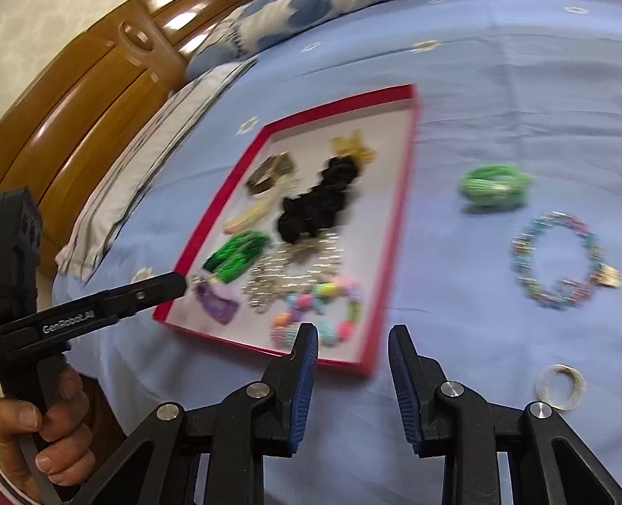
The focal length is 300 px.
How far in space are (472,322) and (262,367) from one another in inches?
5.47

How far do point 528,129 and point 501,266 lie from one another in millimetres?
142

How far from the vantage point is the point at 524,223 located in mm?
159

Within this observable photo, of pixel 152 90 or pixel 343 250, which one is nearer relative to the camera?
pixel 343 250

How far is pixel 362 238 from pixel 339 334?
75 millimetres

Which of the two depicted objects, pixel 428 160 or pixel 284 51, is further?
pixel 284 51

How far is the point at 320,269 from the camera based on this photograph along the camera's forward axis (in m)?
0.21

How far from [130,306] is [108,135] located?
3.330 feet

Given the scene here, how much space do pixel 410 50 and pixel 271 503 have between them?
0.54m

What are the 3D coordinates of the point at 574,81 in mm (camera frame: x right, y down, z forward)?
(268, -184, 188)

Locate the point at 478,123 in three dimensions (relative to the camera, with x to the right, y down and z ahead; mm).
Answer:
(149, -120, 229)

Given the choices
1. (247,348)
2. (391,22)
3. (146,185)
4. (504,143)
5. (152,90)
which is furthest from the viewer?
(152,90)

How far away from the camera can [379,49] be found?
16.58 inches

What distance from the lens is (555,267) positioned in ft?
0.44

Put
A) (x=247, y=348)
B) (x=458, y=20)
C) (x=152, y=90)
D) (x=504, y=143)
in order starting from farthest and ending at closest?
1. (x=152, y=90)
2. (x=458, y=20)
3. (x=504, y=143)
4. (x=247, y=348)

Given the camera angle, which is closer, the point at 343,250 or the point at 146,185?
the point at 343,250

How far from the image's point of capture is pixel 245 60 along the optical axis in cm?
84.7

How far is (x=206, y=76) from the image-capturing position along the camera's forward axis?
0.75 m

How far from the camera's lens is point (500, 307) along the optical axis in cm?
14.1

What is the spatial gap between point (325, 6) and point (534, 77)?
0.72m

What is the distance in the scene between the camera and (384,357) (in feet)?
0.53

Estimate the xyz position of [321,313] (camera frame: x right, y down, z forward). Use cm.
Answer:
(0.6, 4.0, 19.8)

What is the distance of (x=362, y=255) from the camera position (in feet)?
0.69
